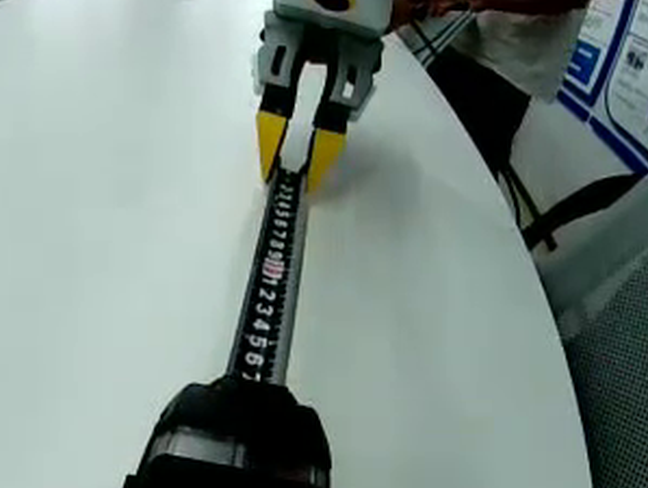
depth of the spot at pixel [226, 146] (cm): 36
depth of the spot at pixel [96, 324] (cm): 19
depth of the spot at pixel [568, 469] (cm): 20
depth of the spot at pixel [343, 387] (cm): 20
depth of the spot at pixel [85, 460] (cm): 14
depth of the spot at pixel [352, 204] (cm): 33
